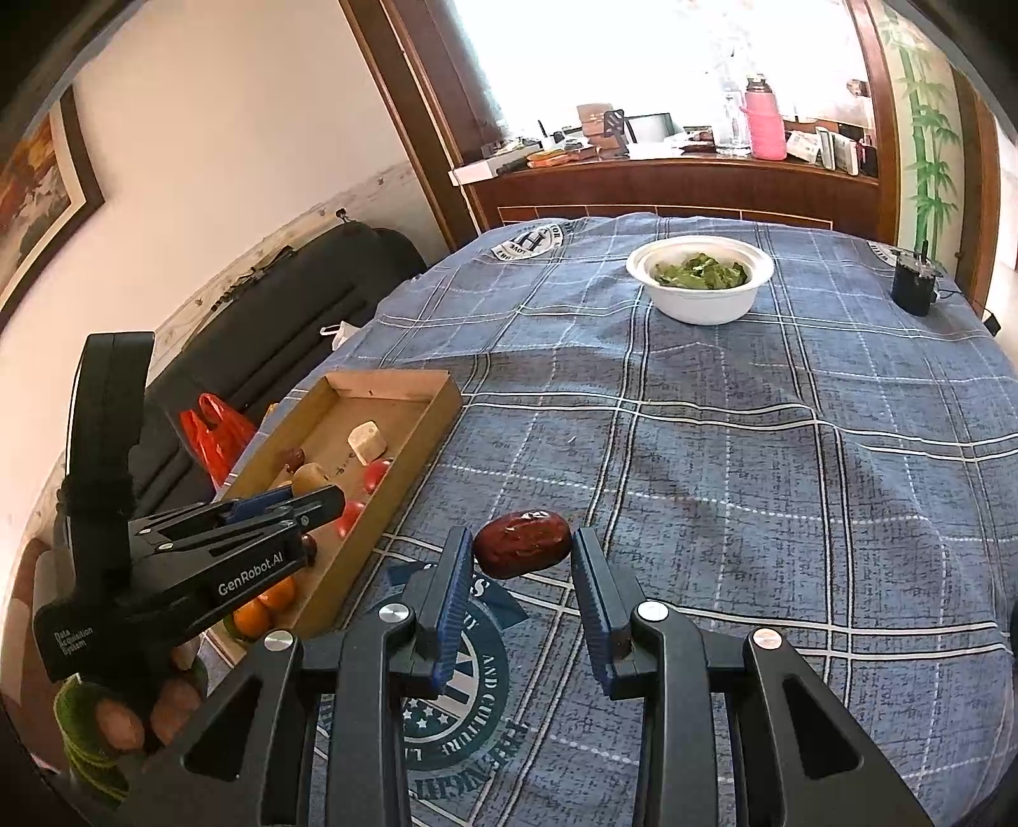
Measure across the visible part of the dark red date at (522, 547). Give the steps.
Real size ≈ 1.9 cm
Edge pixels: (513, 513), (530, 572)
Apparent size = √((530 − 513)² + (572 − 513)²) = 61 px
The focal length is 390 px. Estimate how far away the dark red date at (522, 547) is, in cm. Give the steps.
Depth = focal length × real size / apparent size = 390 × 1.9 / 61 = 12.1 cm
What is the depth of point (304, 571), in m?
0.273
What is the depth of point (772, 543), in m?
0.187
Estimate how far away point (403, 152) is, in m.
1.337
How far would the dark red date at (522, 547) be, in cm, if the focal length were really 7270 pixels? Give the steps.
Depth = focal length × real size / apparent size = 7270 × 1.9 / 61 = 226.4 cm
